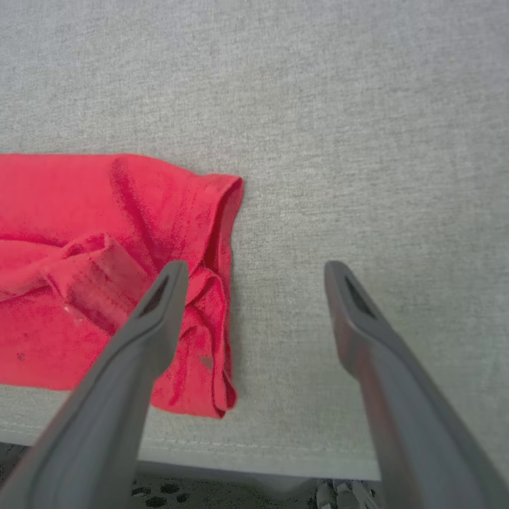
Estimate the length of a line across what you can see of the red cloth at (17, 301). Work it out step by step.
Real span: about 12.7 cm
Endpoints: (15, 385), (22, 154)
Apparent span = sqrt((22 - 15)^2 + (385 - 154)^2) = 231 px
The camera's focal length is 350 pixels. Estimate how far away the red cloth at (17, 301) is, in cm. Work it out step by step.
Distance = focal length * real span / apparent span = 350 * 12.7 / 231 = 19.2 cm
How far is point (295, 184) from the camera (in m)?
0.167
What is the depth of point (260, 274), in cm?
16.7
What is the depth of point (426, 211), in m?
0.153
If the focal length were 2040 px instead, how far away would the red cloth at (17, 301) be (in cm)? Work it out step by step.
Distance = focal length * real span / apparent span = 2040 * 12.7 / 231 = 112.2 cm
